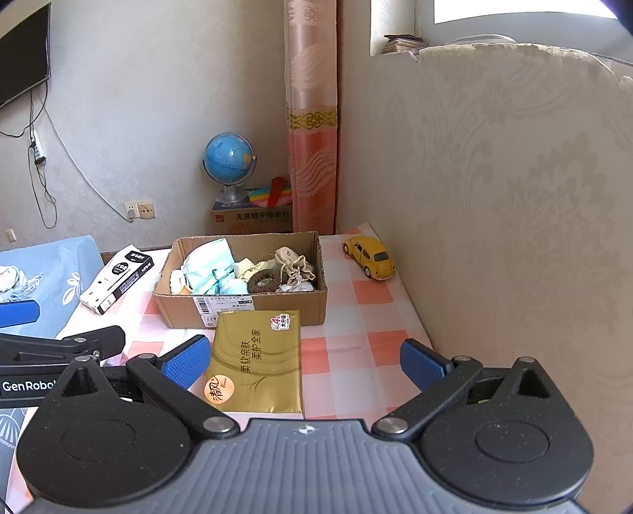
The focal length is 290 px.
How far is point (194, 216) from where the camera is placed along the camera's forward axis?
1363mm

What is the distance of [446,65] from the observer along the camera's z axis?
0.25m

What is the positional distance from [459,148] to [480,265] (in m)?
0.13

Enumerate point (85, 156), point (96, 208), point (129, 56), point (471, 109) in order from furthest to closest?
1. point (96, 208)
2. point (85, 156)
3. point (129, 56)
4. point (471, 109)

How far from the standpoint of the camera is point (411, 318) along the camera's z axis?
40.1 centimetres

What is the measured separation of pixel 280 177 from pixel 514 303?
1.22 metres

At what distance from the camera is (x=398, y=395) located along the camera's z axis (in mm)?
303

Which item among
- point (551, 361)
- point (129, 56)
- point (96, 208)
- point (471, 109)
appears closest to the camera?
point (551, 361)

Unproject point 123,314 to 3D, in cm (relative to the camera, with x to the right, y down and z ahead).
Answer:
(-29.9, 7.1, 41.1)

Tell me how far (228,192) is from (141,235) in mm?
601

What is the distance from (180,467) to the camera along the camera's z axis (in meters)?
0.04

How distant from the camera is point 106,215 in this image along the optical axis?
4.197 ft

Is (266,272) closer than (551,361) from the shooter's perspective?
No

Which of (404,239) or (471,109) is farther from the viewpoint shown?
(404,239)

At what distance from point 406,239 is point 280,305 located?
8.93 inches

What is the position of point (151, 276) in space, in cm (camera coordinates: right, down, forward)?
(-28.5, 0.9, 48.9)

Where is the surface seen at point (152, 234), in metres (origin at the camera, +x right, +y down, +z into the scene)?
(-0.811, -0.195, 1.390)

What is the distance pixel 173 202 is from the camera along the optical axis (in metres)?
1.30

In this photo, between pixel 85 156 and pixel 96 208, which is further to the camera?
pixel 96 208

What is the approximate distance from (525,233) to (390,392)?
222mm

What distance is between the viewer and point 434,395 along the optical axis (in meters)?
0.07

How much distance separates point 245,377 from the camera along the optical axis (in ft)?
0.86

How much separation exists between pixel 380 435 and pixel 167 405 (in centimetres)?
5.0
